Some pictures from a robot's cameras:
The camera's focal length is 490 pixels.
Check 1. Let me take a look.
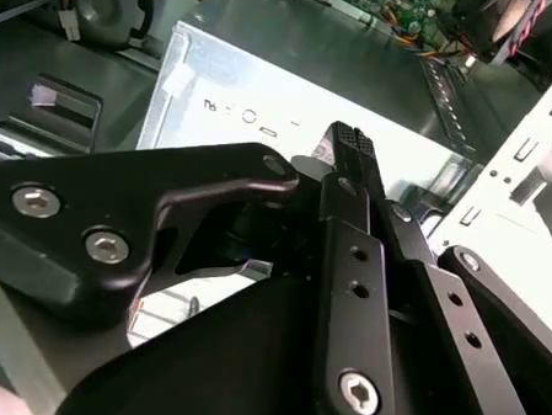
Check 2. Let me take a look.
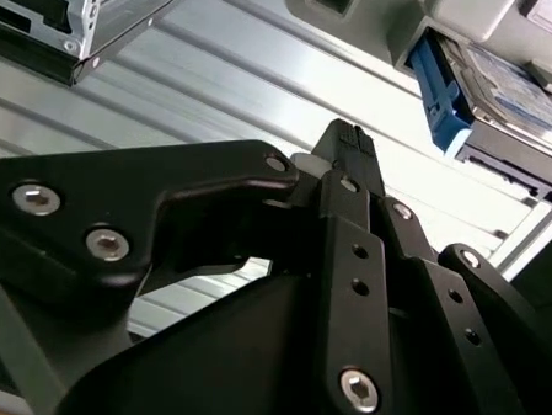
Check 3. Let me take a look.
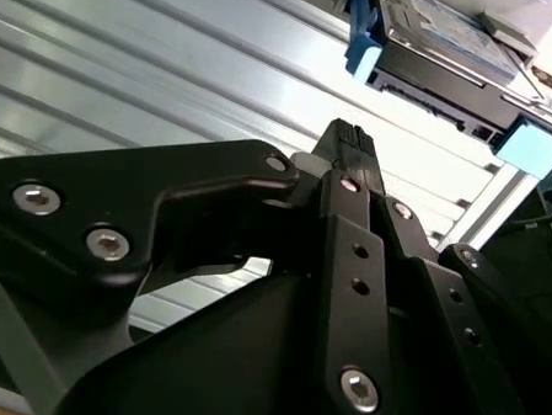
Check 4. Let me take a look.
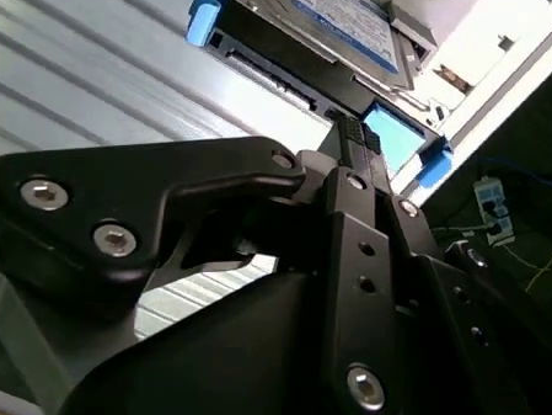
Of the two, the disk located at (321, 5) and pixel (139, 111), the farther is pixel (139, 111).
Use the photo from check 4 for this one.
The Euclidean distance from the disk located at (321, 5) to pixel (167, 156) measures 15.9 cm.
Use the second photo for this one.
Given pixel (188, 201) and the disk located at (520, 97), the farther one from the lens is the disk located at (520, 97).
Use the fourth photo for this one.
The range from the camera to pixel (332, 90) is 19.1 cm.
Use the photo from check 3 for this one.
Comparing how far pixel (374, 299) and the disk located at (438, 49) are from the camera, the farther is the disk located at (438, 49).
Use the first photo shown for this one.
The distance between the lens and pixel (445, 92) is 27.1 cm.
